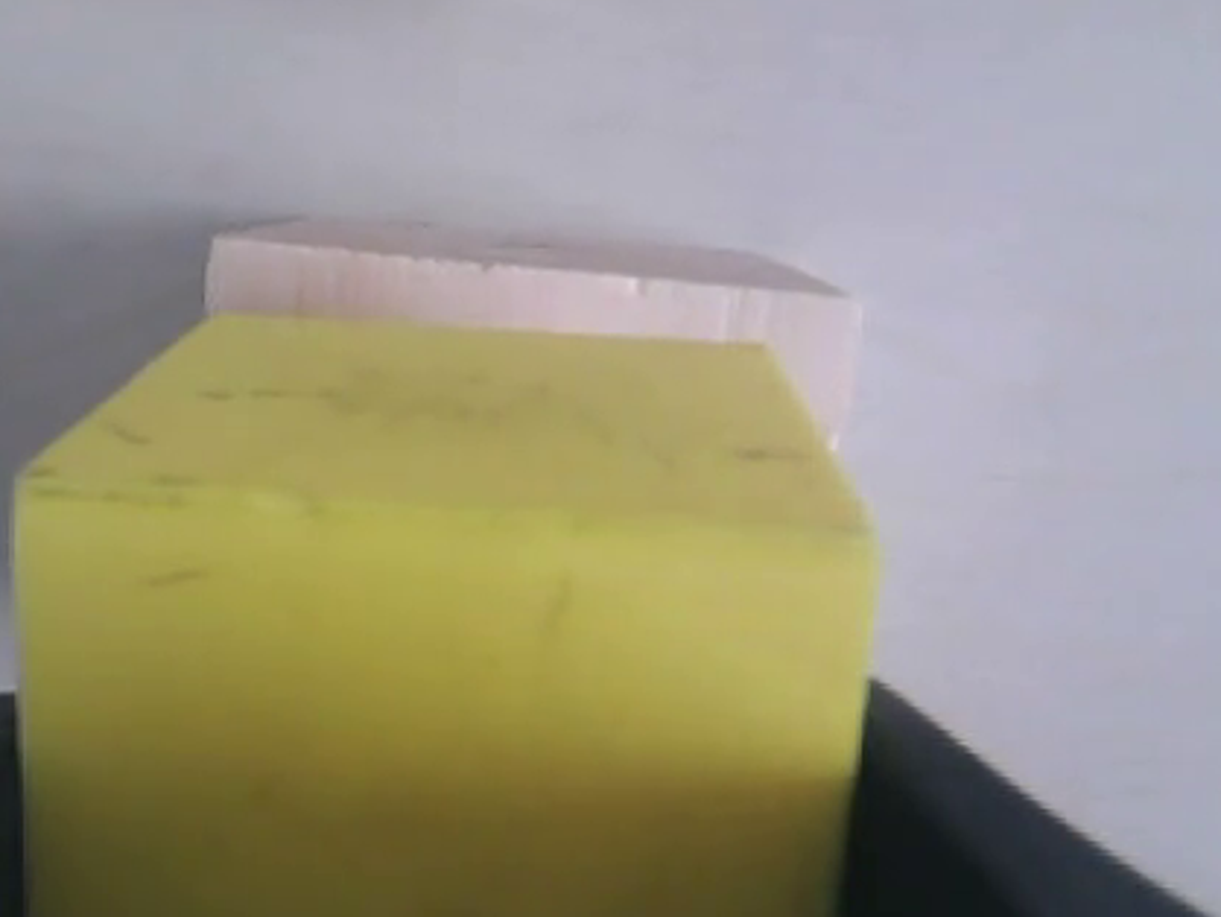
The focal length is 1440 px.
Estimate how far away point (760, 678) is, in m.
0.090
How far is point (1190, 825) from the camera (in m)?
0.254
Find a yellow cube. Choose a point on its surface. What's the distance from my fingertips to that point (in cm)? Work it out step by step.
Where the fingertips would meet: at (427, 798), depth ≈ 12.0 cm
Yellow cube: at (448, 641), depth ≈ 9.0 cm
Ahead = object depth - fingertip depth = 9.0 - 12.0 = -3.0 cm
Right of the fingertips ≈ 0.1 cm
Down from the fingertips ≈ -1.8 cm
Straight-line distance = √(ahead² + right² + down²) = √((-3.0)² + 0.1² + (-1.8)²) = 3.5 cm
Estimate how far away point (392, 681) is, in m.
0.091
